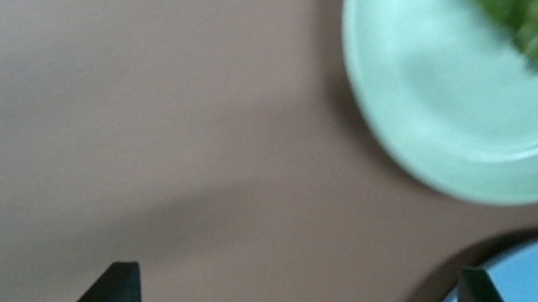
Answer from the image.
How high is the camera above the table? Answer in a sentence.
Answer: The camera is at 0.272 metres.
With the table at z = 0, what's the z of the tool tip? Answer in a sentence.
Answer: The drop is 0.125 metres.
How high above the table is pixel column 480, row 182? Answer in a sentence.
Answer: Its height is 0.020 metres.
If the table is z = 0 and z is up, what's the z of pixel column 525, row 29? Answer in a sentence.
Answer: Its height is 0.016 metres.
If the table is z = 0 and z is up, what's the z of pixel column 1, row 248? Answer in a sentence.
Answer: It's 0.000 metres up.
